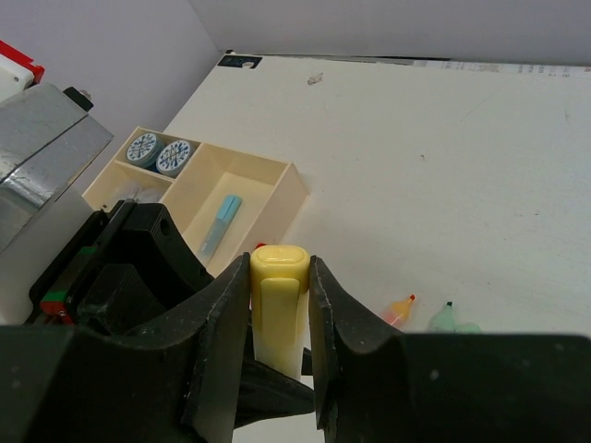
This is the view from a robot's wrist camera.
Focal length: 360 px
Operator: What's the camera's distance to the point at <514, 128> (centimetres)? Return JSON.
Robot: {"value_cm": 43.3}
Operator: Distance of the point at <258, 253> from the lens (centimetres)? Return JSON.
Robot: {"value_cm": 13.7}
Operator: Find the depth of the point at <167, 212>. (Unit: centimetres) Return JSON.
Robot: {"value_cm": 15.9}
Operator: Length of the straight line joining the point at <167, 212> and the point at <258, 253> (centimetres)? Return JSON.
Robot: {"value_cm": 5.1}
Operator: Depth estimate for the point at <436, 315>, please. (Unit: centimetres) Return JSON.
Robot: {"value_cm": 36.5}
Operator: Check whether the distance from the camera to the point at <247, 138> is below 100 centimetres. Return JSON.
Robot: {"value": true}
